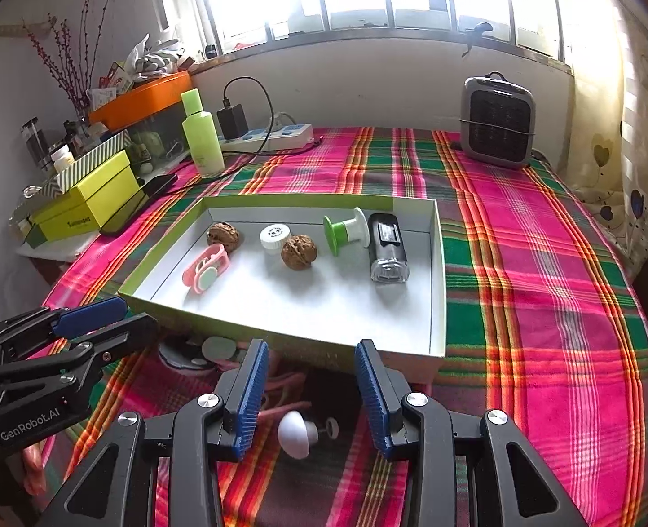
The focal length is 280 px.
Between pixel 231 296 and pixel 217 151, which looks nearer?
pixel 231 296

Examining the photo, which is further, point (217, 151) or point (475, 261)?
point (217, 151)

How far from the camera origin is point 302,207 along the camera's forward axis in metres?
0.258

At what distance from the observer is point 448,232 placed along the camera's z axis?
240mm

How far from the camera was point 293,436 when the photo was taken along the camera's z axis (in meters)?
0.114

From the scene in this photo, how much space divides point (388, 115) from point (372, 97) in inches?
2.17

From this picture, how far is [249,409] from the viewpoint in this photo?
3.05 inches

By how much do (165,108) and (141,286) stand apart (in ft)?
1.668

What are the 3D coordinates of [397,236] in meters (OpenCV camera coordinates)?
(0.056, -0.021, 0.206)

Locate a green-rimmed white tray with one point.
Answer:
(439, 291)

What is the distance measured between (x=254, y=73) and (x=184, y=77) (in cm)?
17.6

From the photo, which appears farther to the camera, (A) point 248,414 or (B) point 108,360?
(B) point 108,360

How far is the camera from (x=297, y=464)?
11.9 centimetres

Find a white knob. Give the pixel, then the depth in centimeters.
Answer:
(297,434), 11.4 centimeters

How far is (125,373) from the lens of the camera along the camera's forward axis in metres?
0.167

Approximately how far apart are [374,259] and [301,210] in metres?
0.097

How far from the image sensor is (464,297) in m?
0.184

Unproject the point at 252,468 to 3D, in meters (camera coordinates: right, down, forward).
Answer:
(-0.038, 0.112, 0.117)

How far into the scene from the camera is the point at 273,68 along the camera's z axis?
0.526m
